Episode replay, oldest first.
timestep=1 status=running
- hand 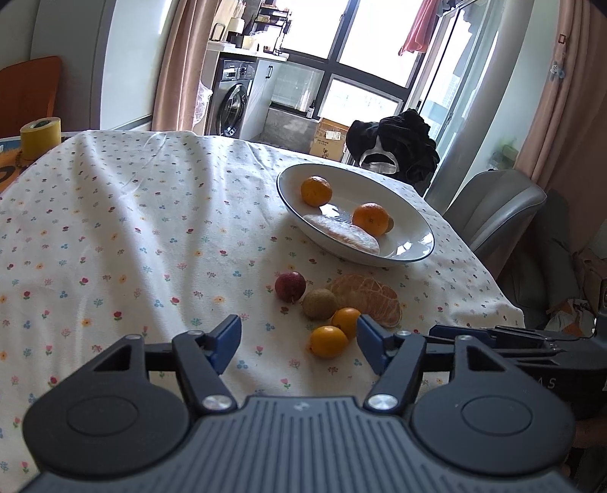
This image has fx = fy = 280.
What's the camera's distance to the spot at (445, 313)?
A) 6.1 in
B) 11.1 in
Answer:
B
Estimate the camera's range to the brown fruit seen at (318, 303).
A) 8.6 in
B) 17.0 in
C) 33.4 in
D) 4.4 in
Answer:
A
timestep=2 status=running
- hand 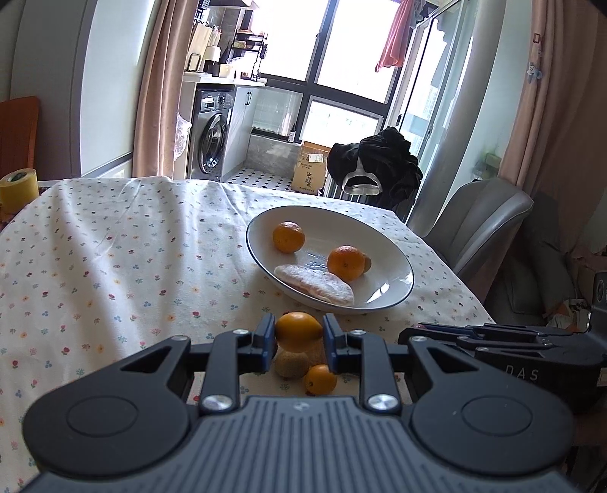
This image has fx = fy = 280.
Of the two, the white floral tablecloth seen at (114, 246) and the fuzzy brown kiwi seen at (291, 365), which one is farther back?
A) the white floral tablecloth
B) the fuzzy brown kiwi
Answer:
A
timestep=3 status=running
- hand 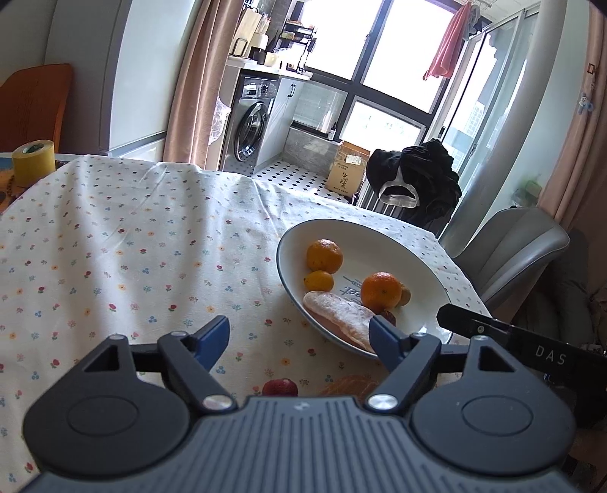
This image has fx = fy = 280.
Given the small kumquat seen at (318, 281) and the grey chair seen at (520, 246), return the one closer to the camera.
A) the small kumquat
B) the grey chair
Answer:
A
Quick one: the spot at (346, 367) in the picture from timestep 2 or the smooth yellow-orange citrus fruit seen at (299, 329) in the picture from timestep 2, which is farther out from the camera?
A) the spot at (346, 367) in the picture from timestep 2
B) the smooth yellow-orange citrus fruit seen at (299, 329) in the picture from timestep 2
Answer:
B
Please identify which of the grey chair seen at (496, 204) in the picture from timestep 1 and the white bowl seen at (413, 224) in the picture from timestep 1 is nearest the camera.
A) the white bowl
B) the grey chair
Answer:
A
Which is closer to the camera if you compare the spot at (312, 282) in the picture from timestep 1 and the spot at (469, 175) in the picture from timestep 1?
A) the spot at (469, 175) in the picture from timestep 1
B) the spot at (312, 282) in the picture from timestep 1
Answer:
B
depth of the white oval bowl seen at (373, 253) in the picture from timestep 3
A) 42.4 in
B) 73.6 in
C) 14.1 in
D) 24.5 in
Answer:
C
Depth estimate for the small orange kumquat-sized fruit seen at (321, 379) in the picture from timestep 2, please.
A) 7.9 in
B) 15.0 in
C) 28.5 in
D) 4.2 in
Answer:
A
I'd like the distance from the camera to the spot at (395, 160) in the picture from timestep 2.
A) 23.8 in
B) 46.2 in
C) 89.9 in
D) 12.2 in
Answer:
B
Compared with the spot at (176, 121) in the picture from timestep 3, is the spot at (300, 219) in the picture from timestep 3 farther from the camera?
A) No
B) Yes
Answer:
A
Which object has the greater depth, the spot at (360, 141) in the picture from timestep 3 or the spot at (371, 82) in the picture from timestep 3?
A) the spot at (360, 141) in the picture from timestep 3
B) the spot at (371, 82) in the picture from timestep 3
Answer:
A
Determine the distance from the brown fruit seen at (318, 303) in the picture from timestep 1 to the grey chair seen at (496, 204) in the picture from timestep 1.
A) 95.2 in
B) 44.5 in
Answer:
B
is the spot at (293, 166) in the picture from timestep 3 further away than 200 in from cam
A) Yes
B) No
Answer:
B
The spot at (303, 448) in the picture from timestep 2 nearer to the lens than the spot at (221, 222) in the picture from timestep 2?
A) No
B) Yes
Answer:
B
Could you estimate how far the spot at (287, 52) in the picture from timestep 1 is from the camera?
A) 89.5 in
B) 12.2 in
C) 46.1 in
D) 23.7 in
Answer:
A
